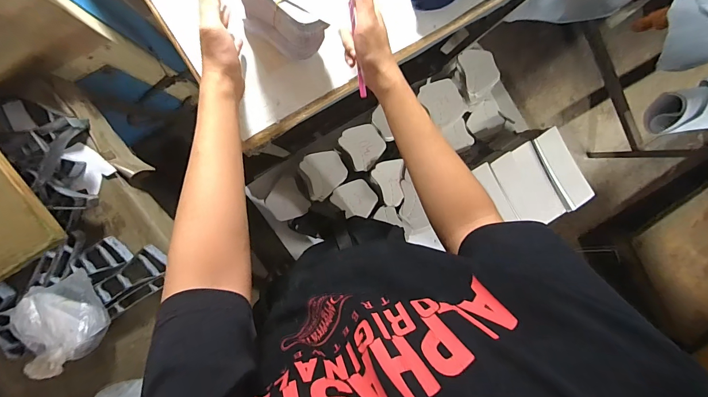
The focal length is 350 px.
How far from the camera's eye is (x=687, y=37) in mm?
887

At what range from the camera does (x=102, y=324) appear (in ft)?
1.998

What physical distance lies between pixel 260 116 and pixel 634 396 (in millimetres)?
534

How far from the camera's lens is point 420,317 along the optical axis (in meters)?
0.309

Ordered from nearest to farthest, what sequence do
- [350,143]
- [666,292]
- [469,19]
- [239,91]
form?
[239,91] < [469,19] < [350,143] < [666,292]

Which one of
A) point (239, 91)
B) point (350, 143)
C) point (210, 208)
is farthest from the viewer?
point (350, 143)

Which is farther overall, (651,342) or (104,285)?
(104,285)

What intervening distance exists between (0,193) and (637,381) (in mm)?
600

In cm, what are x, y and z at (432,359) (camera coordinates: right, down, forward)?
(6.1, 12.6, 27.1)

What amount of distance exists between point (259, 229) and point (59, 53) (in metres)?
1.040

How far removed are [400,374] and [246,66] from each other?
19.26 inches

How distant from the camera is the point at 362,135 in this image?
3.934 feet

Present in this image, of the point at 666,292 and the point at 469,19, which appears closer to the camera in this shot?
the point at 469,19

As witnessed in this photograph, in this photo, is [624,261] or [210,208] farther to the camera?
[624,261]

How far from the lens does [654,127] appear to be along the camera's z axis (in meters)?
0.911

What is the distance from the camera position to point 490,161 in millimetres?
1344

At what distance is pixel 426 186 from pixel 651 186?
5.728 feet

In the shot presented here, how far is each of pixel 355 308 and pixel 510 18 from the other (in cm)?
123.5

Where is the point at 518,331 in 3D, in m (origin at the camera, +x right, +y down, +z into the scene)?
(0.128, 0.104, 0.270)

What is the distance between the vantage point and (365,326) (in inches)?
12.70

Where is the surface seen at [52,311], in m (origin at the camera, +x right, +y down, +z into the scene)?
(-0.499, 0.187, 0.573)

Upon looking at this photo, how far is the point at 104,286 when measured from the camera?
25.08 inches

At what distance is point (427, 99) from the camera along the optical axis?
122.0 cm
